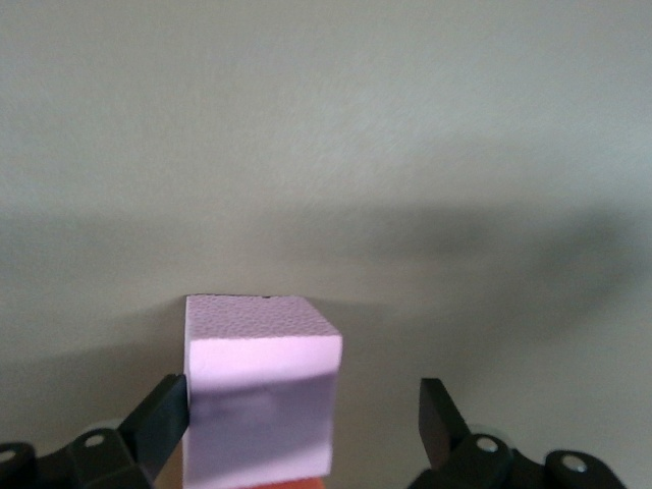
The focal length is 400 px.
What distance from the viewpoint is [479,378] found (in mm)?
255

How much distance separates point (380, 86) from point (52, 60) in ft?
0.495

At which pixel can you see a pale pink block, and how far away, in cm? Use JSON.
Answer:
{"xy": [262, 387], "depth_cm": 15.1}

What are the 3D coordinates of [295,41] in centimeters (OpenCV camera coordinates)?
(-1.6, -10.2, 19.3)

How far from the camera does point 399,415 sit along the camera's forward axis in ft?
0.793

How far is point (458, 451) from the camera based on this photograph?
0.103 metres

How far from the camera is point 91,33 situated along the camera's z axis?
169 mm

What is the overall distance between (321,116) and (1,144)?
141 mm

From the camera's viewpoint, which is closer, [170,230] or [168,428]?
[168,428]

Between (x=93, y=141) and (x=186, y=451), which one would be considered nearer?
(x=186, y=451)

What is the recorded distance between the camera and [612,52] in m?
0.248

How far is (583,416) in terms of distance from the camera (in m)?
0.288

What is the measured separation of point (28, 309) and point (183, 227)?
0.077m

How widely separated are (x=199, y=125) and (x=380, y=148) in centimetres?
9.3

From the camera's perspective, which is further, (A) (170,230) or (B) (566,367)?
(B) (566,367)

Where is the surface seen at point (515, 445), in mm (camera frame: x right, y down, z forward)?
(130, 137, 272)

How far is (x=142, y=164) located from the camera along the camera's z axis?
0.182 meters

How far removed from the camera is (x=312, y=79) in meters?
0.198
